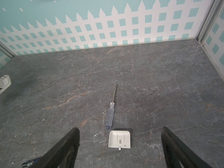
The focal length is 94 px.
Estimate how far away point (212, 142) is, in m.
0.21
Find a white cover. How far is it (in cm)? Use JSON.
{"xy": [119, 139], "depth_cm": 24.0}
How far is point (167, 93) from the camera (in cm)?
29.8
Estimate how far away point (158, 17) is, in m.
0.42
